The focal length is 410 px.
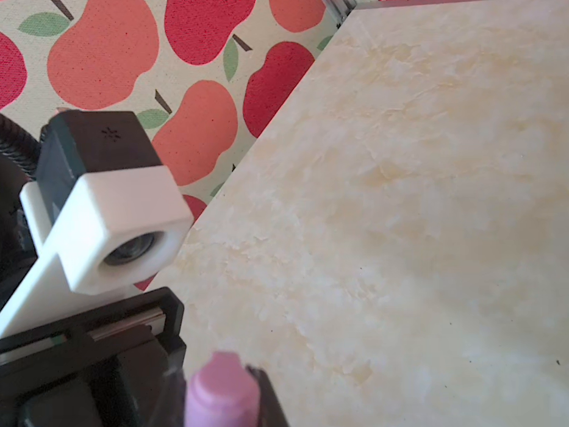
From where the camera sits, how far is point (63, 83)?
0.54m

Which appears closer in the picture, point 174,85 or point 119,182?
point 119,182

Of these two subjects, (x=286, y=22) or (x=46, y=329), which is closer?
(x=46, y=329)

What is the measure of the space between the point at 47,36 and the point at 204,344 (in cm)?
45.1

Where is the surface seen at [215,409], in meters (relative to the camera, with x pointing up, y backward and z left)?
(-0.029, -0.069, 0.012)

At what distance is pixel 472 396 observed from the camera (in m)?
0.35

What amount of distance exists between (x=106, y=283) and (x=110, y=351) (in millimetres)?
46

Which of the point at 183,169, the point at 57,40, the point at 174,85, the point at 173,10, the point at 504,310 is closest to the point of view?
the point at 504,310

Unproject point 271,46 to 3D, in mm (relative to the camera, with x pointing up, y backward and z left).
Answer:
(289, -728, 27)

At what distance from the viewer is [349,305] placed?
0.45 meters

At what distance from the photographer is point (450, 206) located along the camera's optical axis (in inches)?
17.16

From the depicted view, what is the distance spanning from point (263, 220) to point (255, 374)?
0.49 metres

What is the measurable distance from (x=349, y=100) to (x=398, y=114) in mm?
92

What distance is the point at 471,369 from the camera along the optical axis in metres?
0.36

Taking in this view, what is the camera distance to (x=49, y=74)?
52.6 centimetres

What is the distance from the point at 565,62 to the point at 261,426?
0.49 m

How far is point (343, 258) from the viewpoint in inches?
18.80

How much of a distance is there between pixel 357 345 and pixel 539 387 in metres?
0.14

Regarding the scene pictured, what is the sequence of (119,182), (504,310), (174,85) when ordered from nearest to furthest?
(119,182) < (504,310) < (174,85)

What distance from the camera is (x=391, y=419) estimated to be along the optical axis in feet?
1.23

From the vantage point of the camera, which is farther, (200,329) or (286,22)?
(286,22)

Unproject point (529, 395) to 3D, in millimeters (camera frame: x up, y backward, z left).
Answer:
(-114, -334, -163)

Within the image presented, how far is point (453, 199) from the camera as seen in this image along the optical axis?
0.44m
